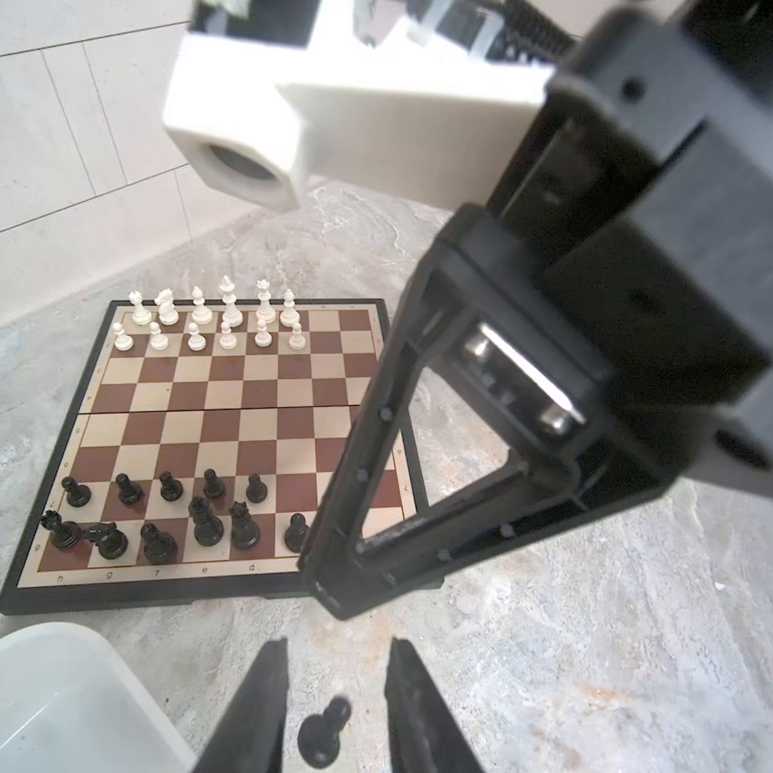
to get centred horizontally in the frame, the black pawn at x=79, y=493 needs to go right.
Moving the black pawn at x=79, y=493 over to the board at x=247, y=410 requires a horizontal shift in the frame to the right.
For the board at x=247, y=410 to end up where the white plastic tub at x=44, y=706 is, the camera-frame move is 97 millimeters to the left, 164 millimeters down and 117 millimeters back.
